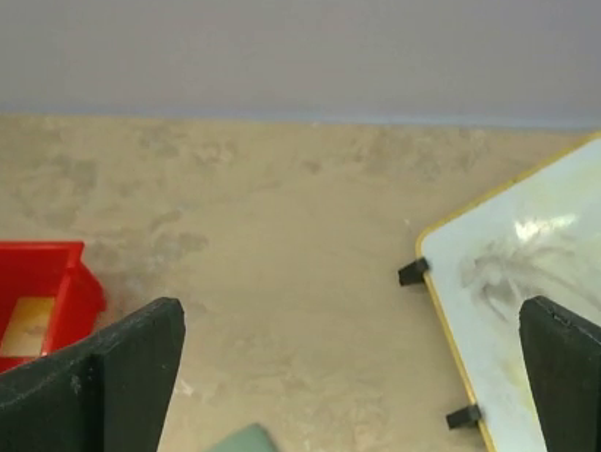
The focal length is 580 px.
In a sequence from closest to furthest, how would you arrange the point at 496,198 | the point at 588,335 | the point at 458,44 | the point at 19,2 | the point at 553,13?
the point at 588,335 → the point at 496,198 → the point at 553,13 → the point at 458,44 → the point at 19,2

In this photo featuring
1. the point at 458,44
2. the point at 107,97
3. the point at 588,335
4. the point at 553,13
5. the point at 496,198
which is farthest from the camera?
the point at 107,97

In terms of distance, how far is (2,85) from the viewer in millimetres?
763

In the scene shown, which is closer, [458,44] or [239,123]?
[458,44]

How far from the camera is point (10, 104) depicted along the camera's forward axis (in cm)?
78.9

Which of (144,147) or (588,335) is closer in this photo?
(588,335)

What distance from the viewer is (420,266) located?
54.2 cm

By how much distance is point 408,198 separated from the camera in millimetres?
639

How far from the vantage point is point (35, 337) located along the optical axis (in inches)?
23.12

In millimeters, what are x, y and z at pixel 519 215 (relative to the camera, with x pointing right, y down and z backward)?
(198, -9, -503)

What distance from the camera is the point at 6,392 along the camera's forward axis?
8.8 centimetres

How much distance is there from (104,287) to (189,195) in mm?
139

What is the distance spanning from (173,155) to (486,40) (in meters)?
0.385

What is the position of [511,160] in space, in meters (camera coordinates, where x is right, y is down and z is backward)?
(0.246, -0.077, -0.653)

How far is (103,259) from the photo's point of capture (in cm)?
63.9

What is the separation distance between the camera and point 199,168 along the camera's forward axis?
0.698 metres

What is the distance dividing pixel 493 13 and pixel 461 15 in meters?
0.032

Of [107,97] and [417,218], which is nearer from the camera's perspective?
[417,218]

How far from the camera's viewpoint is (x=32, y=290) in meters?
0.604

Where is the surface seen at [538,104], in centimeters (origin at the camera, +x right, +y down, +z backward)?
(28.0, -14.3, -65.6)

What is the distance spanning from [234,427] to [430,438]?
0.576 feet

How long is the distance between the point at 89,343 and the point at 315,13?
556 millimetres
